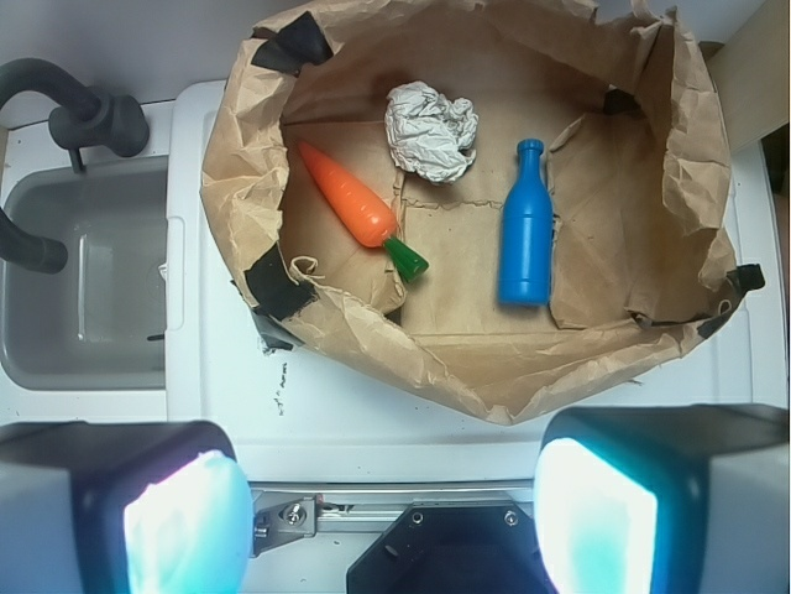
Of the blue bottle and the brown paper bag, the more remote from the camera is the blue bottle.
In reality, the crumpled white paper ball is 6 cm wide.
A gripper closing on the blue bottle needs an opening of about 3 cm.
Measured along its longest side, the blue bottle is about 11 cm.
